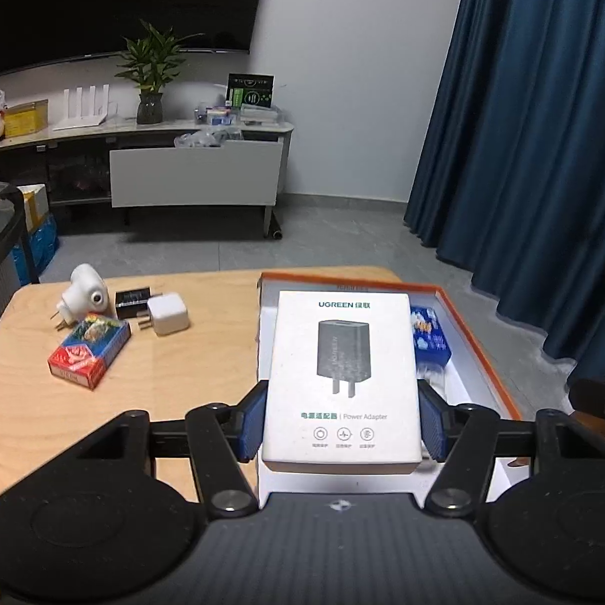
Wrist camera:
For a person standing where the camera is and facing the same way, which hand, left or right, is farther from the white charger at x=168, y=315?
Right.
Is it false that the orange-rimmed box at x=470, y=376 sits right of the photo's centre?
No.
